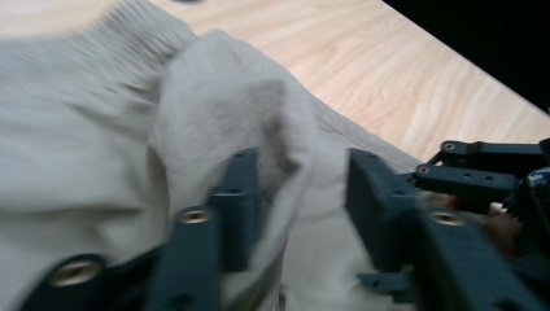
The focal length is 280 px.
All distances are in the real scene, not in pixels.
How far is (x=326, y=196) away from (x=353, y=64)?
169 mm

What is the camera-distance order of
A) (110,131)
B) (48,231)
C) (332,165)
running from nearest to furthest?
(48,231)
(110,131)
(332,165)

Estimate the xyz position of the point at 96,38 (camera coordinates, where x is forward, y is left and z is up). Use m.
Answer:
(0.231, 0.148, 0.097)

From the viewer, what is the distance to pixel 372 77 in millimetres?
298

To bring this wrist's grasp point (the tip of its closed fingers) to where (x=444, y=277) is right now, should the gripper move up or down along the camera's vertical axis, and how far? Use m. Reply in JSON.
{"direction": "down", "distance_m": 0.017}

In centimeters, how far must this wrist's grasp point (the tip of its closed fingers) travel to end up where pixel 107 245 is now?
11.0

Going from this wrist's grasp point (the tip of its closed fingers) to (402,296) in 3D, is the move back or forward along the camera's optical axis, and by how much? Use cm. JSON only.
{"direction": "forward", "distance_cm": 3.8}

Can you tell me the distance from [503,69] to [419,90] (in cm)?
33.3

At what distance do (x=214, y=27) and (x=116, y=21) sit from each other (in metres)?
0.086

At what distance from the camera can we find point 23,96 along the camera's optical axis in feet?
0.622

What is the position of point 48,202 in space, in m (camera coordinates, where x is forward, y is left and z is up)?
(0.152, 0.123, -0.026)

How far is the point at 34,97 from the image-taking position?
191 mm

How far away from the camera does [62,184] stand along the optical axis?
0.533 ft

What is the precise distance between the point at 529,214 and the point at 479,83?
276mm

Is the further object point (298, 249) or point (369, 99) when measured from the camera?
point (369, 99)

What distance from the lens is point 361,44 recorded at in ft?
1.072

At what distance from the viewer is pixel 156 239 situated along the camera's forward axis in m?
0.157

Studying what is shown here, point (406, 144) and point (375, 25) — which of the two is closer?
point (406, 144)

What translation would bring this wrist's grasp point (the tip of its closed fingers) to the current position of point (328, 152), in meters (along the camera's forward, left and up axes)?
(0.110, -0.033, 0.010)

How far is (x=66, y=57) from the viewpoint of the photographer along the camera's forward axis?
21.5 centimetres

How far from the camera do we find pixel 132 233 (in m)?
0.156

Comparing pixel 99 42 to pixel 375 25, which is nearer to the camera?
pixel 99 42

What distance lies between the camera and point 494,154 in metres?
0.161

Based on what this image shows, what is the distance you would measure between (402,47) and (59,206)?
0.374 meters

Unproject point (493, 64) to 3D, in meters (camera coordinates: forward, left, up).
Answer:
(0.509, -0.398, 0.167)

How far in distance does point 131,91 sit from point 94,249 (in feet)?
0.394

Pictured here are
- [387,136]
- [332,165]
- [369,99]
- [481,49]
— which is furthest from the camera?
[481,49]
